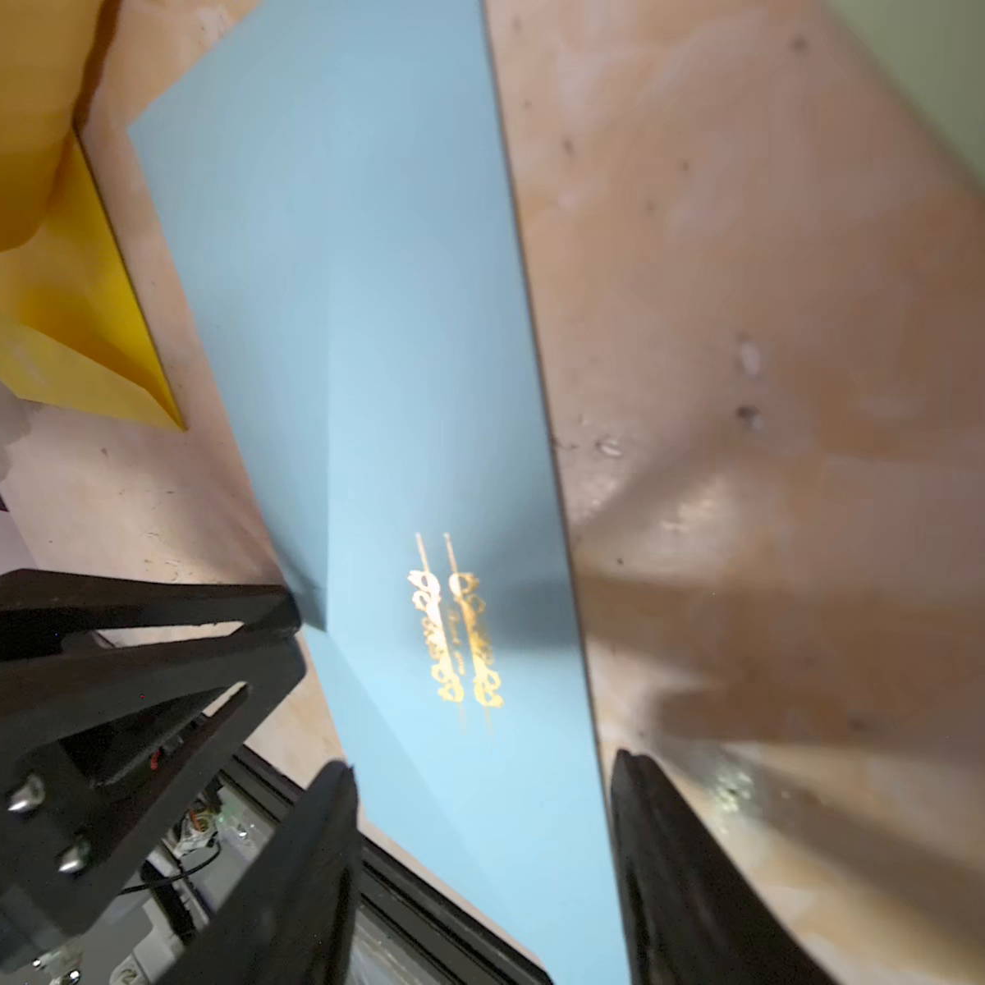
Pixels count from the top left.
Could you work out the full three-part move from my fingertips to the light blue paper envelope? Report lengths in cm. left by 3.0; up by 9.2; forward by 4.9
